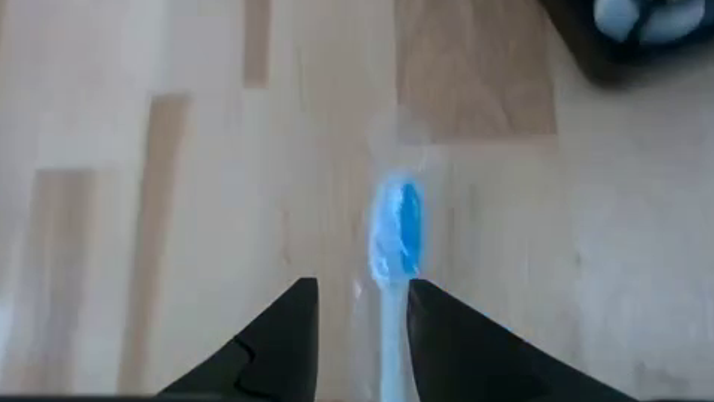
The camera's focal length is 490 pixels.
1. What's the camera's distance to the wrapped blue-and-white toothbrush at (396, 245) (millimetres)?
137mm
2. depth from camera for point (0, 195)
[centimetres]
16.6cm
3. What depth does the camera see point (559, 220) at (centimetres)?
13.7cm
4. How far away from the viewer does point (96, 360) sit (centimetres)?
14.4cm
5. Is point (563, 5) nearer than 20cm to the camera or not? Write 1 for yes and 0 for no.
1
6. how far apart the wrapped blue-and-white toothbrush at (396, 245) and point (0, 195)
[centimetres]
14.5cm
